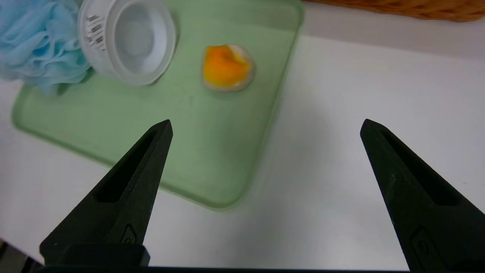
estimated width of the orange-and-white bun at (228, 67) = 0.057 metres
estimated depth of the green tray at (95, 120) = 0.336 metres
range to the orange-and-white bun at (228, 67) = 0.261 metres
